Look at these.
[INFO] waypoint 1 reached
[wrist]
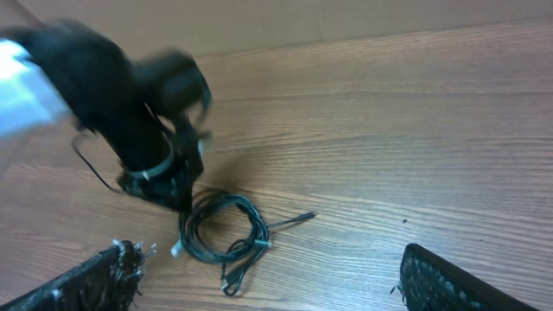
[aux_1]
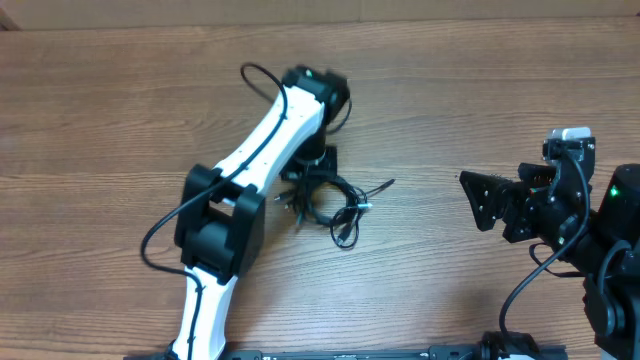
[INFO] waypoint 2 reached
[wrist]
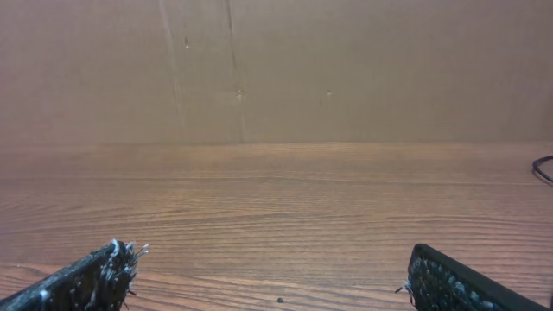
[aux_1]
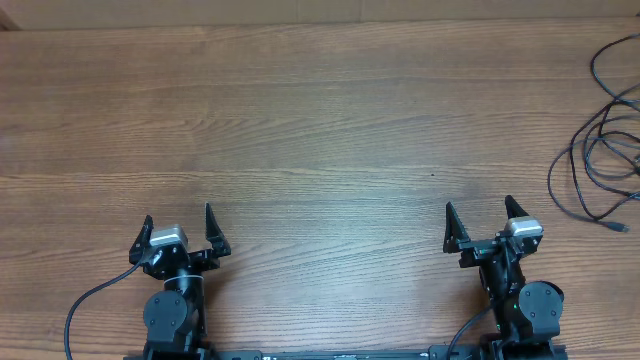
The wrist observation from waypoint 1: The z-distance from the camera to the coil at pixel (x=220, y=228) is 49.3 cm.
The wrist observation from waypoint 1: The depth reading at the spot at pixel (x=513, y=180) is 38.5 cm.
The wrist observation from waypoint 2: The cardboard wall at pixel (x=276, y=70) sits 58.1 cm from the camera.
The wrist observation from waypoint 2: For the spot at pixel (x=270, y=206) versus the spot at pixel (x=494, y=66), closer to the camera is the spot at pixel (x=270, y=206).
